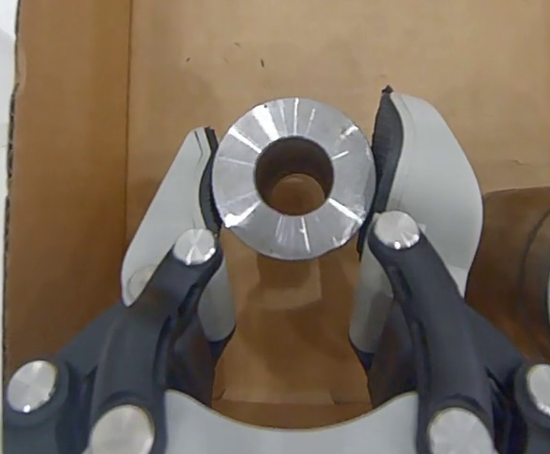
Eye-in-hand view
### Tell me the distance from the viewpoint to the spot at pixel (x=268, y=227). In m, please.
0.107

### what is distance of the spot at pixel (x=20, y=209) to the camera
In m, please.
0.108

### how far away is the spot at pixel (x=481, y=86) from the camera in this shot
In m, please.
0.156

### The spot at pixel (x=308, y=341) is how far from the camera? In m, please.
0.170

